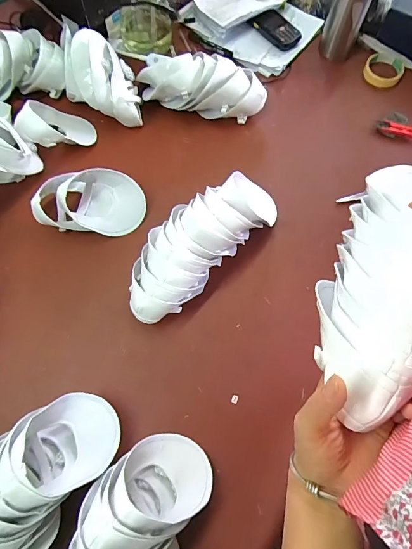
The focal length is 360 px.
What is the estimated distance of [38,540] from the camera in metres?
0.472

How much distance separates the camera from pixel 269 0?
858 mm

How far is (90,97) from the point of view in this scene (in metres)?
0.724

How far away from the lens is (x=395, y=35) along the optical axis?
814 millimetres

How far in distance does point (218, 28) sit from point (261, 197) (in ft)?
1.482

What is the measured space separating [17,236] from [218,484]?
21.90 inches

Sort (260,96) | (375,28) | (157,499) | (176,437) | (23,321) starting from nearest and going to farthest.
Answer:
(157,499) → (176,437) → (23,321) → (260,96) → (375,28)

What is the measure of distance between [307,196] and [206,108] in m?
0.290

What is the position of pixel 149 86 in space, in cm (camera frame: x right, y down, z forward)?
(-12.6, -41.6, 79.9)

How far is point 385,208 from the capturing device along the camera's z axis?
0.319 metres

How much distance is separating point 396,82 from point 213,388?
793 millimetres

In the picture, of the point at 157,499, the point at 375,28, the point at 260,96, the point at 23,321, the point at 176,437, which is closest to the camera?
the point at 157,499

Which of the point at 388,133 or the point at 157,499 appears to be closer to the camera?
the point at 157,499

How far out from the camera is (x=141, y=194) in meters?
0.702

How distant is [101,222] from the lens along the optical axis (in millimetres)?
685

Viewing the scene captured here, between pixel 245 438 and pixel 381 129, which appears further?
pixel 381 129

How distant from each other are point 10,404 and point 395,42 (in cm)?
108.3

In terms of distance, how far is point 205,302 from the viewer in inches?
25.05

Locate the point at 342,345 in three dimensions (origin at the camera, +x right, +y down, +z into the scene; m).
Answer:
(0.114, 0.060, 0.301)

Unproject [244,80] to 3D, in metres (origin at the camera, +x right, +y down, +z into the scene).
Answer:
(0.082, -0.407, 0.757)

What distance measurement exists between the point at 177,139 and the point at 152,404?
0.544 metres

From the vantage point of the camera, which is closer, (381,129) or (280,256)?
(280,256)

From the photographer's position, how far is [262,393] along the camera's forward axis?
608mm
